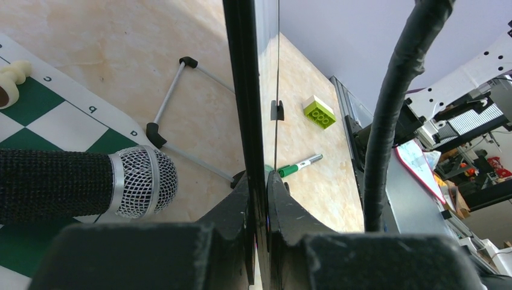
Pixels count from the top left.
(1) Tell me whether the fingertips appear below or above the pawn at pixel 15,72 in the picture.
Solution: In the picture, the fingertips are below the pawn at pixel 15,72.
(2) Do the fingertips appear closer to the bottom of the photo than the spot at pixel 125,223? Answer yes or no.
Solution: No.
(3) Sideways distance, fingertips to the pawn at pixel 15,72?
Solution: Should be 16.9 centimeters left.
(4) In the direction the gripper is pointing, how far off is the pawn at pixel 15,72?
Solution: About 7.1 centimeters.
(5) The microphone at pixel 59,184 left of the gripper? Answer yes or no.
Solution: yes
